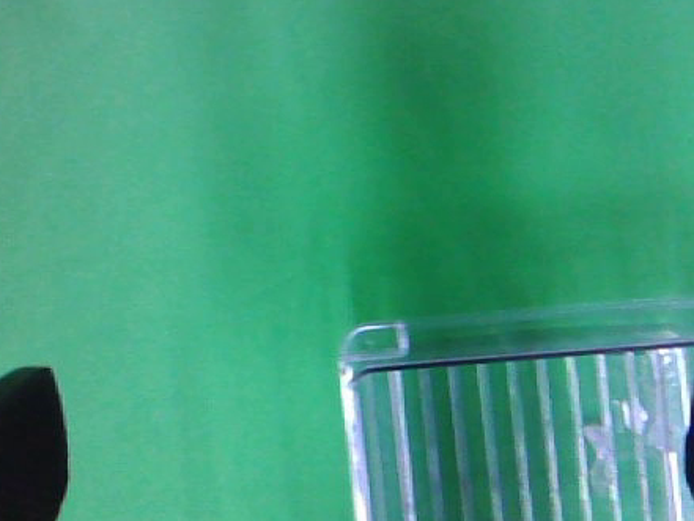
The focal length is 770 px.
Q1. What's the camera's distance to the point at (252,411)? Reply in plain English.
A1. I'd say 29.6 cm.

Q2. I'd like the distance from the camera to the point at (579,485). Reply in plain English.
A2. 29.6 cm, roughly.

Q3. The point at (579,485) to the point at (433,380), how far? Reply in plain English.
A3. About 6.8 cm.

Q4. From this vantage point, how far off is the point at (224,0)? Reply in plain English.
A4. Approximately 28.7 cm.

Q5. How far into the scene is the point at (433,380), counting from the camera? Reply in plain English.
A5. Its depth is about 29.5 cm.

